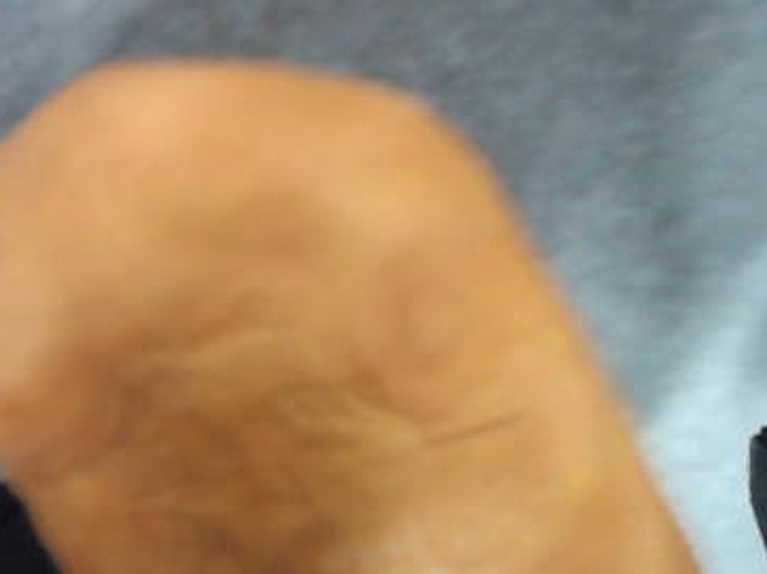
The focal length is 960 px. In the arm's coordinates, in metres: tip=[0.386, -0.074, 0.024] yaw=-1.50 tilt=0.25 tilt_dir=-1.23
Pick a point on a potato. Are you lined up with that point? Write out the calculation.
Potato: pixel (306, 420)
Going straight down, the gripper lands at: (428, 464)
Error right in the image ≈ -0.019 m
Error up in the image ≈ 0.021 m
Image right, in the arm's axes = (cos(yaw), sin(yaw)) = (cos(-1.50), sin(-1.50)) = (0.071, -0.997)
Image up, in the arm's axes = (-sin(yaw), cos(yaw)) = (0.997, 0.071)
Move = error right · image right + error up · image up = -0.019 · (0.071, -0.997) + 0.021 · (0.997, 0.071) = (0.020, 0.020) m
Target = tip + move = (0.386, -0.074) + (0.020, 0.020) = (0.406, -0.054) m
Distance to move = √(0.020² + 0.020²) = 0.028 m
Lined up (within 0.02 m)? 0.028 ≥ 0.02, so no
